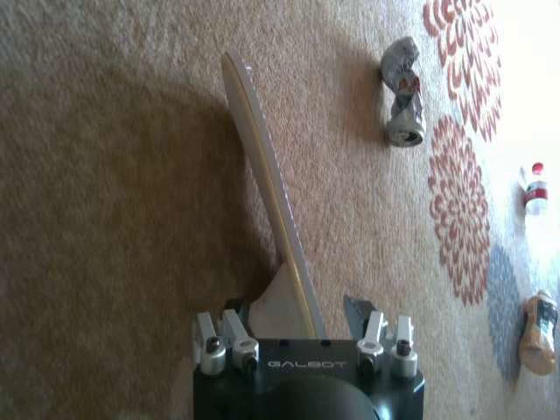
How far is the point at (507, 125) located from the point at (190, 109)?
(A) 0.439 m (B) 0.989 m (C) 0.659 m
B
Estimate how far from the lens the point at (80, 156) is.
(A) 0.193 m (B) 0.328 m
A
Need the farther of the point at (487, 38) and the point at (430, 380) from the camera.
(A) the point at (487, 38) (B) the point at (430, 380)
A
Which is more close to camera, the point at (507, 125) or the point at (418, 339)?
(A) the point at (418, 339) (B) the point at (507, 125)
A
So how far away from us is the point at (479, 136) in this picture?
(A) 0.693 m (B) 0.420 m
A
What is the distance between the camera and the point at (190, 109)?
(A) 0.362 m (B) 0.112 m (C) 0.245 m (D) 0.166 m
C
